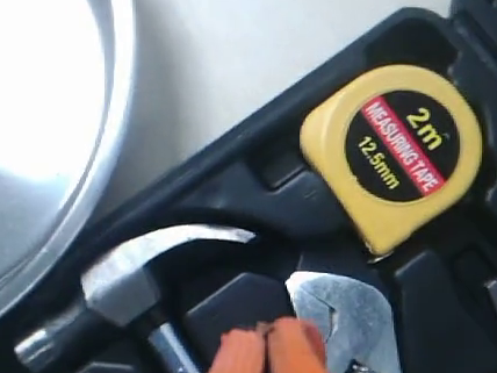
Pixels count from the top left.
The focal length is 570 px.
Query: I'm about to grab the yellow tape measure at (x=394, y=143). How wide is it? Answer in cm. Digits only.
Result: 5.6
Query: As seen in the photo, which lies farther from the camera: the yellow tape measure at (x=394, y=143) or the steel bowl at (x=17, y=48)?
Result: steel bowl
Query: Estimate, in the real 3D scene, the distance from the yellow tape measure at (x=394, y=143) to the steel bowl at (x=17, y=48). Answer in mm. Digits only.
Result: 166
